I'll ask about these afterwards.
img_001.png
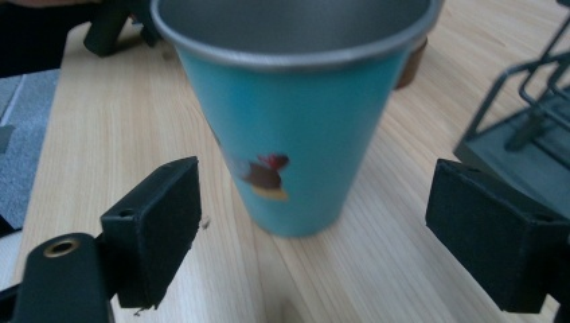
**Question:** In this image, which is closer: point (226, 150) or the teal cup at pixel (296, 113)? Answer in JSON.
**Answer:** {"result": "teal cup at pixel (296, 113)"}

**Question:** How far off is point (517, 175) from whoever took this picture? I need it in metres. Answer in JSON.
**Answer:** {"result_m": 0.159}

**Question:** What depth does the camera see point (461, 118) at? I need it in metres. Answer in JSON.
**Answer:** {"result_m": 0.214}

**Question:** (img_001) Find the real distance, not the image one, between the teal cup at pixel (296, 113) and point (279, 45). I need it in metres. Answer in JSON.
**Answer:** {"result_m": 0.077}

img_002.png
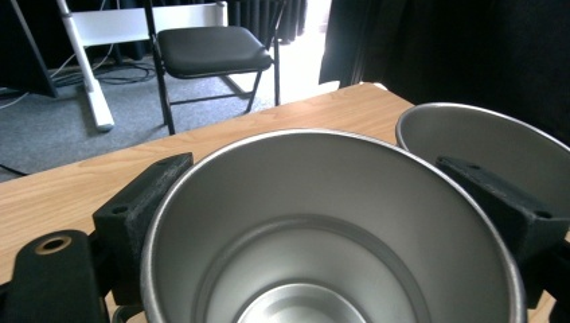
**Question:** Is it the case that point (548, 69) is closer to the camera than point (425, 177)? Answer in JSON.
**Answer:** {"result": false}

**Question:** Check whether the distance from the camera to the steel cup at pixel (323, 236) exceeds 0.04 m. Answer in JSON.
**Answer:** {"result": true}

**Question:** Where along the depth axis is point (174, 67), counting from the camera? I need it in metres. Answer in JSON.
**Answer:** {"result_m": 0.927}

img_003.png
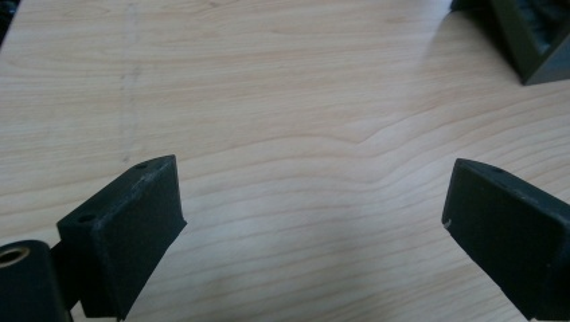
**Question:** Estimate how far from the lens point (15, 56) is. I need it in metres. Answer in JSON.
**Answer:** {"result_m": 0.186}

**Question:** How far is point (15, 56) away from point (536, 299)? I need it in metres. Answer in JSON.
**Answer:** {"result_m": 0.278}

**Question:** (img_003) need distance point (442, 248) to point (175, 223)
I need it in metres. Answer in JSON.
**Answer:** {"result_m": 0.113}

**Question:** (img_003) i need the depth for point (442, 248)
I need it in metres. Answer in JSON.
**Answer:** {"result_m": 0.130}

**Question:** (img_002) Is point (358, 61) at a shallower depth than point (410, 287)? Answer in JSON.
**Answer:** {"result": false}

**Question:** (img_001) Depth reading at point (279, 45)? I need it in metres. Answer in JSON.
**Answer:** {"result_m": 0.143}

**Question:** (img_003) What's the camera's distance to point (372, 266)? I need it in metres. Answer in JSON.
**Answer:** {"result_m": 0.125}

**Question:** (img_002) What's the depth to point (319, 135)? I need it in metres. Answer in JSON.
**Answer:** {"result_m": 0.081}

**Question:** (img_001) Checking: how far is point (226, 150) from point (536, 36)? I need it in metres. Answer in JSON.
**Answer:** {"result_m": 0.344}

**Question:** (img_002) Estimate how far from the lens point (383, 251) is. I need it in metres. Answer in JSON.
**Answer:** {"result_m": 0.088}

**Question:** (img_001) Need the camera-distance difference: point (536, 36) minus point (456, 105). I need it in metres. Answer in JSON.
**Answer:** {"result_m": 0.063}

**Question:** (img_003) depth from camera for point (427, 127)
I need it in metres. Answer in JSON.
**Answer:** {"result_m": 0.168}

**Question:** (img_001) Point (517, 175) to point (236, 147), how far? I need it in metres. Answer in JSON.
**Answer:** {"result_m": 0.156}

